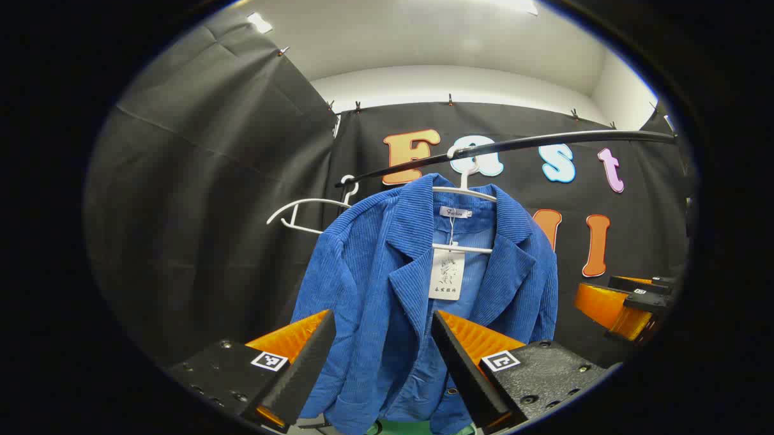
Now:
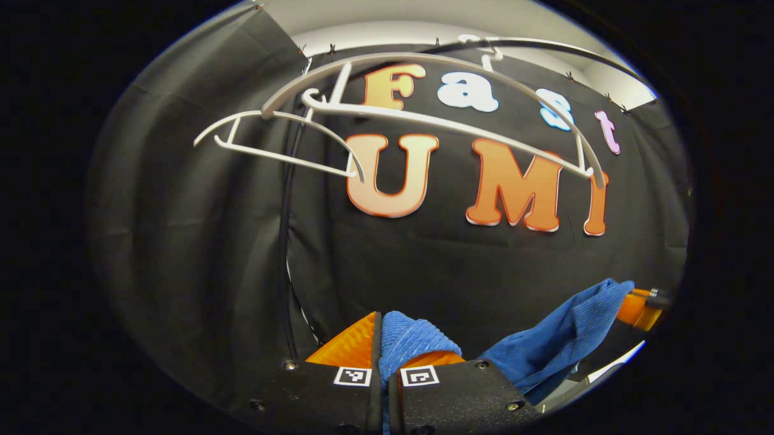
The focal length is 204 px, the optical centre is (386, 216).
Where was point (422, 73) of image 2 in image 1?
[437, 139]
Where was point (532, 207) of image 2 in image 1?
hidden
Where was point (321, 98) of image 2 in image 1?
[354, 183]
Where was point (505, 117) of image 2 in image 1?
[509, 179]
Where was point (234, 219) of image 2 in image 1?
[280, 266]
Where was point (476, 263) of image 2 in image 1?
hidden
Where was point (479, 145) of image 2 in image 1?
hidden
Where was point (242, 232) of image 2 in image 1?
[286, 277]
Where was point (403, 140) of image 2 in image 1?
hidden
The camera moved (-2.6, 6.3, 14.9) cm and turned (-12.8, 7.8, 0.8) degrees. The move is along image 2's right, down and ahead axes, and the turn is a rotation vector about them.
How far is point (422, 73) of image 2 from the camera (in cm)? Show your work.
Match in image 1: (437, 139)
Lens distortion: too large to triangulate
Depth ≈ 59.5 cm
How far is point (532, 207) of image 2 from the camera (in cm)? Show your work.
Match in image 1: hidden, so can't triangulate
Depth ≈ 52.4 cm
